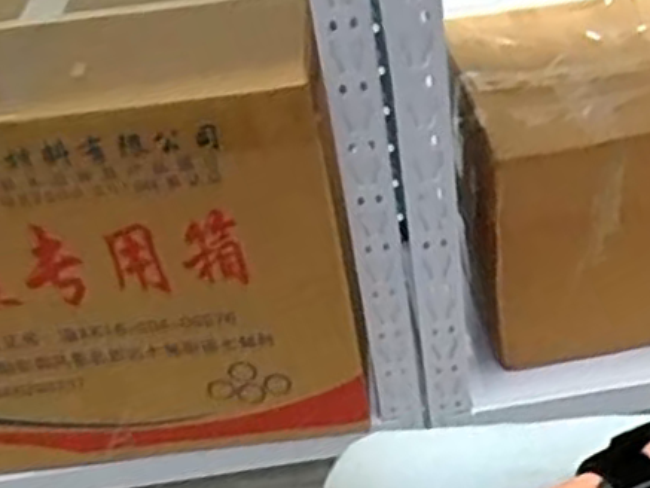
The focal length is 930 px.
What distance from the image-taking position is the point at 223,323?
3.354 ft

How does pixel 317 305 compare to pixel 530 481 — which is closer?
pixel 530 481

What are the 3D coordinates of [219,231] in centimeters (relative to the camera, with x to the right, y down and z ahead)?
(-10.4, -1.2, 94.2)

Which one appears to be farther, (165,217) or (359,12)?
(165,217)

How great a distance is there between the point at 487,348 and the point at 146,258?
427 millimetres

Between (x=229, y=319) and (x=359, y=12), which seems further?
(x=229, y=319)

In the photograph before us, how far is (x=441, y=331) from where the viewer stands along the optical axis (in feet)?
3.38

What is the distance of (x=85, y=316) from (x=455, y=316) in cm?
40.3

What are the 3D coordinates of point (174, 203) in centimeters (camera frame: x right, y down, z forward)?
(-14.5, -3.9, 92.3)

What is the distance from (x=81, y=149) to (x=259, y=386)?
13.60 inches

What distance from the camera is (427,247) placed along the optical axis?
3.129ft

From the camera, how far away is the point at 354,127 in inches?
34.46

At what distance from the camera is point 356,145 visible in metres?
0.89

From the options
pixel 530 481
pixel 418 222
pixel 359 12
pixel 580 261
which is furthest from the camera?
pixel 580 261

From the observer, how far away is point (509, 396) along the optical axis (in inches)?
44.01

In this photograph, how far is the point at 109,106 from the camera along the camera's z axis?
33.97 inches

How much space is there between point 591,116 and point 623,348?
0.32 m

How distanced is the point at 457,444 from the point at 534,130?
0.55 meters

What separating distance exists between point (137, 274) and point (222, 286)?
0.09 m

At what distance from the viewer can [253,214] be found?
933 mm

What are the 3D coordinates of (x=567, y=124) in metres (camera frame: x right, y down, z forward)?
(0.268, -0.132, 1.016)

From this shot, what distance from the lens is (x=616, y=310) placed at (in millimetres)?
1108

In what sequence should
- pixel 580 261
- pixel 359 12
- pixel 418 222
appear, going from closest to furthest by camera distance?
pixel 359 12 → pixel 418 222 → pixel 580 261
